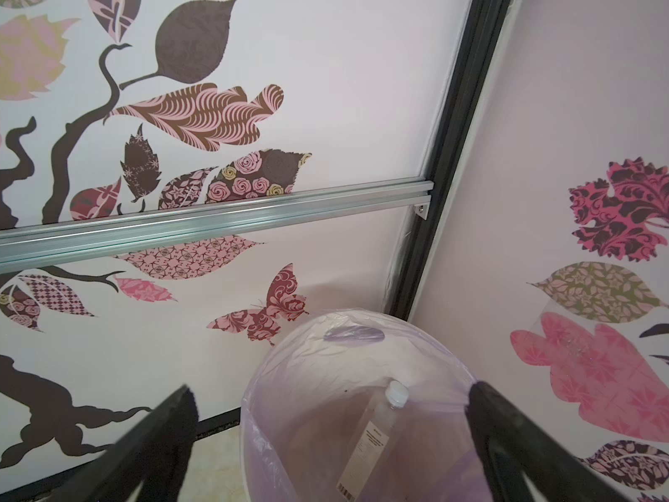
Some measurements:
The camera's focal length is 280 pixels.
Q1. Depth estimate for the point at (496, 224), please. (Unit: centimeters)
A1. roughly 38.4 cm

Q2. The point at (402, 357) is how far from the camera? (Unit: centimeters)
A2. roughly 41.7 cm

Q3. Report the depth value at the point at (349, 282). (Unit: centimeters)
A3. roughly 54.7 cm

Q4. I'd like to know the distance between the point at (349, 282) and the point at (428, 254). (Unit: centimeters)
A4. roughly 15.5 cm

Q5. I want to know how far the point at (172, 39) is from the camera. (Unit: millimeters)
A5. roughly 248 mm

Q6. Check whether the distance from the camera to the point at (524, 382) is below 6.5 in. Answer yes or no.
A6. no

